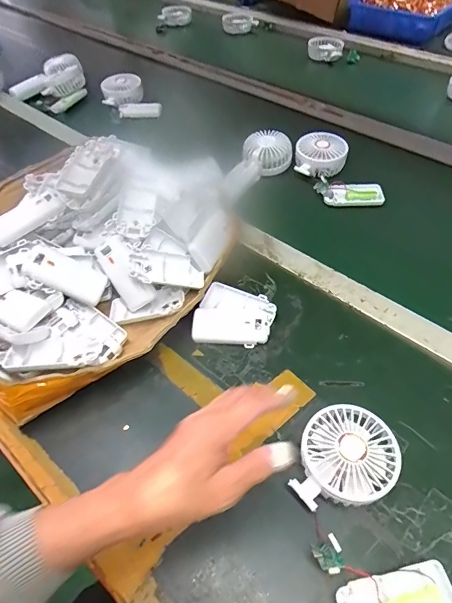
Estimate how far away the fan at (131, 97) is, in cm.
88.5
